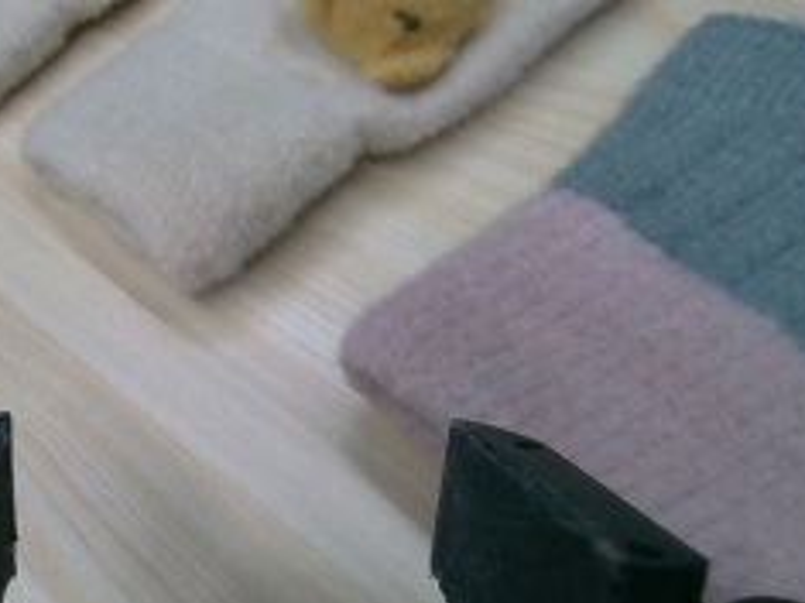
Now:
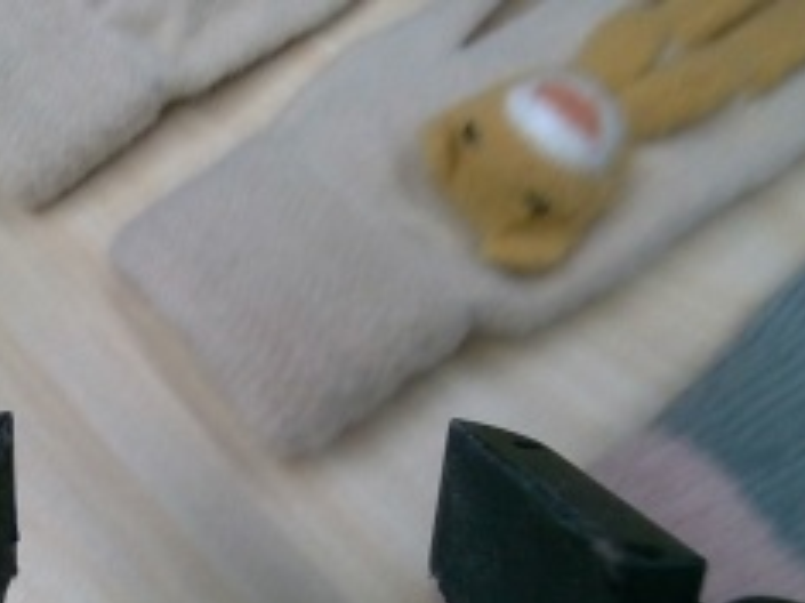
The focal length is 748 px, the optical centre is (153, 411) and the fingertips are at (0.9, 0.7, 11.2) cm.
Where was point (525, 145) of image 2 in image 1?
out of view
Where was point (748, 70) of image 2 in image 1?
out of view
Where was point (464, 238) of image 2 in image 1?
[347, 72]
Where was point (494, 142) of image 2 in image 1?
out of view
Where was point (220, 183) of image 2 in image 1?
[118, 66]
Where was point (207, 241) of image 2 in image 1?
[107, 111]
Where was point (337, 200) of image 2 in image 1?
[226, 59]
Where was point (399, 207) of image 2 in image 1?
[284, 56]
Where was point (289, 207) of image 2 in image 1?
[182, 71]
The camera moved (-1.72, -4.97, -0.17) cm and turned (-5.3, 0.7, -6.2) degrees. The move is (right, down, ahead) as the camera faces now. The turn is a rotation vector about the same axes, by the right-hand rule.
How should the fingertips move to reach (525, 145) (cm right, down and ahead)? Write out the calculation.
Same point in image 1: out of view, so can't triangulate
Estimated depth ≈ 15.1 cm
Right of the camera = (x − centre x) × depth / focal length = (525 − 153) × 15.1 / 748 = 7.5 cm
Down from the camera = (y − centre y) × depth / focal length = (145 − 411) × 15.1 / 748 = -5.4 cm
From the fingertips = (right, down, depth) − fingertips = (7.5, -5.4, 15.1) − (0.9, 0.7, 11.2) = (6.6, -6.1, 3.9) cm
Is that point where the fingertips would close? no
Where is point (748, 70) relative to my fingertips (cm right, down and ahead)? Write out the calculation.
Same point in image 1: out of view, so can't triangulate
Estimated depth ≈ 17.2 cm
Right of the camera = (x − centre x) × depth / focal length = (748 − 153) × 17.2 / 748 = 13.7 cm
Down from the camera = (y − centre y) × depth / focal length = (70 − 411) × 17.2 / 748 = -7.8 cm
From the fingertips = (right, down, depth) − fingertips = (13.7, -7.8, 17.2) − (0.9, 0.7, 11.2) = (12.8, -8.5, 6.0) cm
Is that point where the fingertips would close? no
